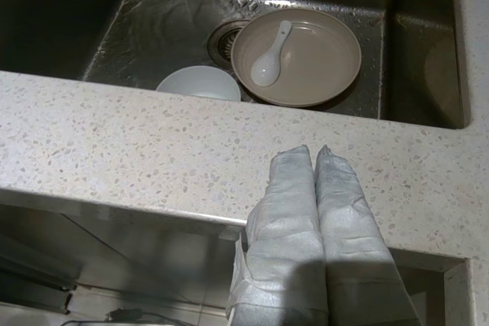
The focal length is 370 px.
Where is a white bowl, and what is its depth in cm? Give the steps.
Pixel: (197, 81)
Endpoints: (167, 76), (238, 85)
Size in pixels = √((238 - 167)² + (85 - 76)²) = 72 px
Physical size ≈ 10.8 cm
Distance = focal length × physical size / size in pixels = 370 × 10.8 / 72 = 55.5 cm
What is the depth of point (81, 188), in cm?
26.7
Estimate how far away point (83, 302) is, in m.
1.06
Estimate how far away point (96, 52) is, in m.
0.63
